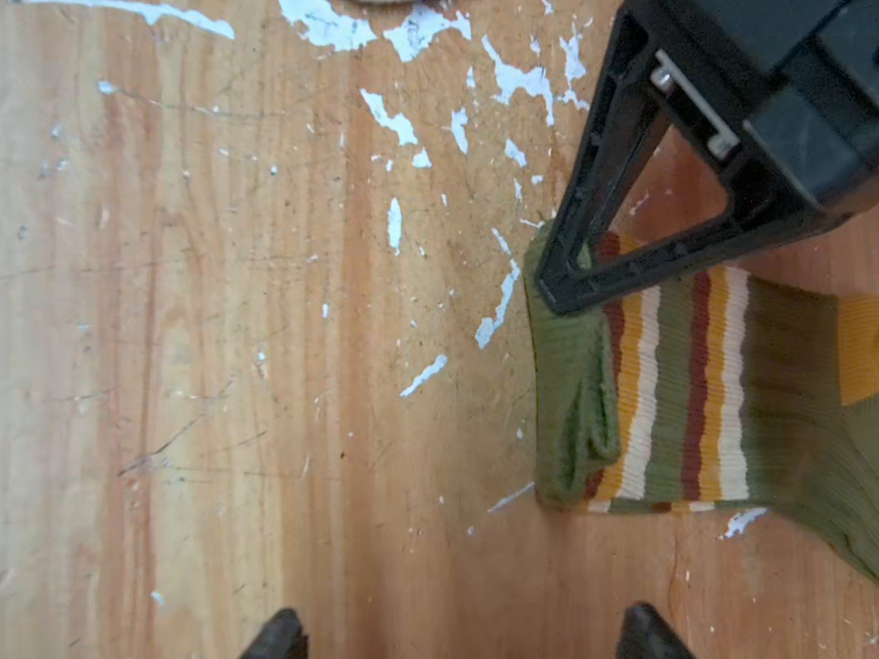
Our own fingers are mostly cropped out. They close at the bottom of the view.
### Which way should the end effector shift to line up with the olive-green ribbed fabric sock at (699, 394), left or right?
Right

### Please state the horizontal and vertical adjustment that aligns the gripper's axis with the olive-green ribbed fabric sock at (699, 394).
95 mm right, then 32 mm down

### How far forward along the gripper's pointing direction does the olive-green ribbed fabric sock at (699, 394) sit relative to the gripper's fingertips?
~117 mm

